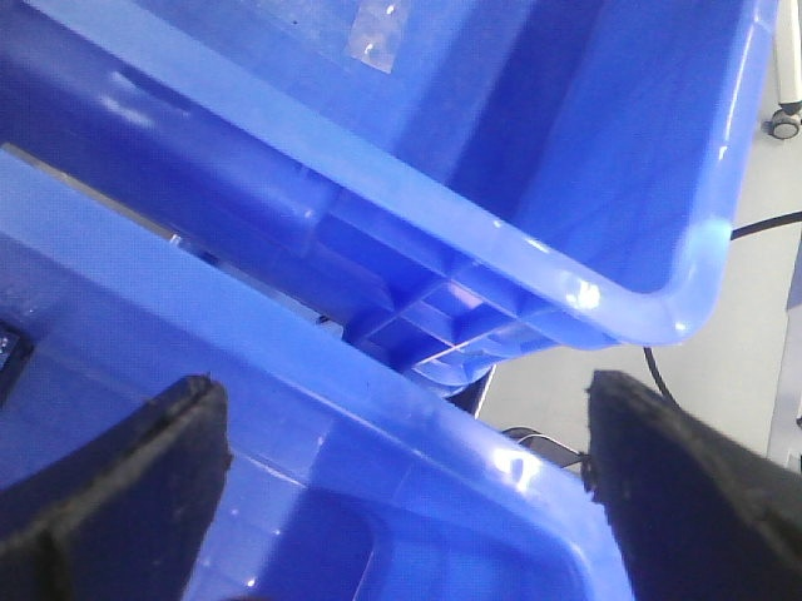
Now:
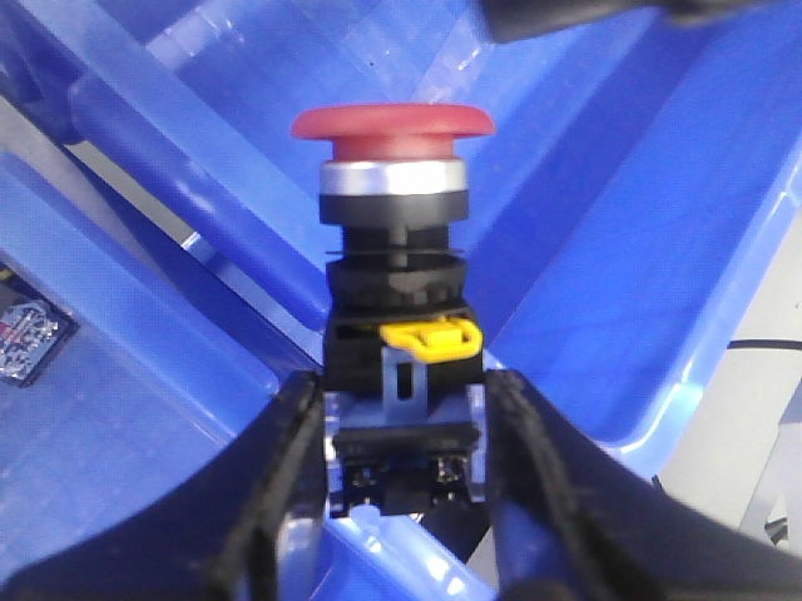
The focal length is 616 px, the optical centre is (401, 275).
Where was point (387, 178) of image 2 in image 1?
out of view
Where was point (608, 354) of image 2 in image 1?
[617, 230]
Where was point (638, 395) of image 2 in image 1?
[665, 246]
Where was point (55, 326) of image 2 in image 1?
[4, 342]
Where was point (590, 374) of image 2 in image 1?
[604, 254]
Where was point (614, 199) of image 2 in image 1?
[574, 109]
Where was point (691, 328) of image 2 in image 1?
[701, 166]
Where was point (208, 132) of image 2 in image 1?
[127, 22]
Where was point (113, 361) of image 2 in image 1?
[81, 374]
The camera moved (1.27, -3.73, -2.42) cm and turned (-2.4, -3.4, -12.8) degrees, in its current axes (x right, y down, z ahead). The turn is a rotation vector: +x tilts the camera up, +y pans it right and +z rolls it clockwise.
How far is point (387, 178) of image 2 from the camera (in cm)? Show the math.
Match in image 1: out of view, so can't triangulate
Estimated depth ~ 10.9 cm
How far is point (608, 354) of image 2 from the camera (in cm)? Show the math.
Match in image 1: (617, 230)
Lens distortion: small
With the camera's turn undone = (617, 230) rotated by (2.4, 3.4, 12.8) degrees = (667, 257)
Disparity in y = 257 - 354 = -97 px
Pixels from centre = 257 - 275 = -18 px
Depth = (focal length * move down - pixels from centre * move ahead) / disparity = (616 * (-3.73) - (-18) * (-2.42)) / (-97) = (-2297.68 - 43.56) / (-97) = -2341.24 / (-97) = 24.1 cm
